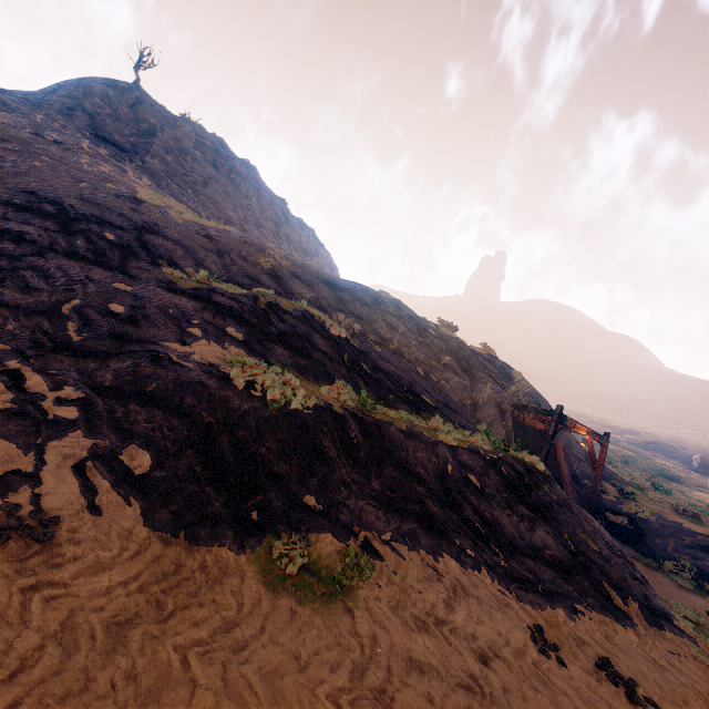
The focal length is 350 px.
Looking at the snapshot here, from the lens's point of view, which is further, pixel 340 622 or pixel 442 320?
pixel 442 320

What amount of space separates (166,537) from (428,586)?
12.1 feet

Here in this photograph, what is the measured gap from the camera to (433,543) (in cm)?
628

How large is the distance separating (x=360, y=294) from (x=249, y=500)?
40.4 ft

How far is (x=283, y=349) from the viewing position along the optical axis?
9.48 m

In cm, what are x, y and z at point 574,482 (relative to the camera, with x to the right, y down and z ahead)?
(1169, 680, 1884)

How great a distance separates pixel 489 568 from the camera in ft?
21.0

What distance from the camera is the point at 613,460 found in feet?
121

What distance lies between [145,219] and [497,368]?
61.3 feet

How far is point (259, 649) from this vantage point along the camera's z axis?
11.1ft

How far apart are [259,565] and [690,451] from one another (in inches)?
3064

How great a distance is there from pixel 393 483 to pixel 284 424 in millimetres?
2466

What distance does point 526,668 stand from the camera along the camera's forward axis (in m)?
4.52

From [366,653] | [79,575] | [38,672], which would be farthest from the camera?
[366,653]

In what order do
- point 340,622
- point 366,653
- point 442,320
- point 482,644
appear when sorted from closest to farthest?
point 366,653
point 340,622
point 482,644
point 442,320

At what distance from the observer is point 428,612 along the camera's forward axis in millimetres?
4770

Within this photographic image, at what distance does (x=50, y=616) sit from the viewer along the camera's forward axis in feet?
9.59

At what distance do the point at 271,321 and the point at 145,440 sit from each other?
5551 millimetres

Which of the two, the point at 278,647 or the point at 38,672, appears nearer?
the point at 38,672

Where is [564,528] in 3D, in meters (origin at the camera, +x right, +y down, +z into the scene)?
(4.85, 4.03, 8.19)

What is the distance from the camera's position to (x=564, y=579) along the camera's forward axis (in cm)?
710

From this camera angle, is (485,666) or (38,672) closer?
(38,672)

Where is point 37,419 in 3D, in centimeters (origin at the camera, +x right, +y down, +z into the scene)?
(-429, 88, 479)
